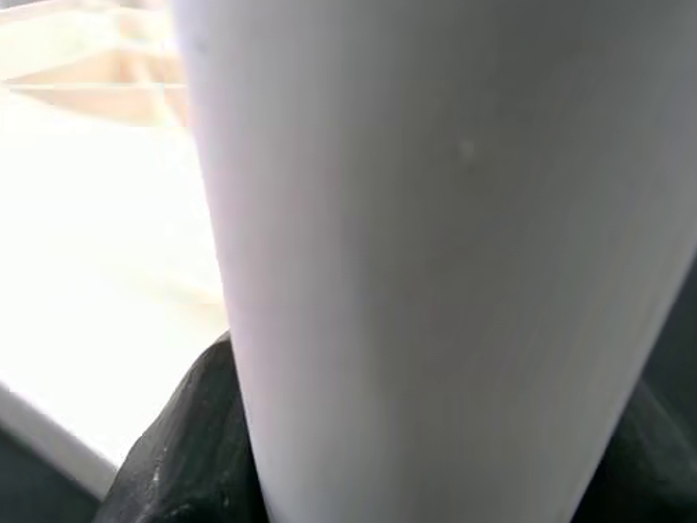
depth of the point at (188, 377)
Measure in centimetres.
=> 6.7cm.
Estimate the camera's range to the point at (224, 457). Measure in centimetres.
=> 5.8cm.
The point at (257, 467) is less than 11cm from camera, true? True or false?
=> True.
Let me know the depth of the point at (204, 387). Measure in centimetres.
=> 6.4cm.
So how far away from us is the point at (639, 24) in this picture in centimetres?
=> 4.4cm.
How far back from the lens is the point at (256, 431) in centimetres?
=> 6.1cm.
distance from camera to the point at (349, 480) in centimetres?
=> 5.5cm.
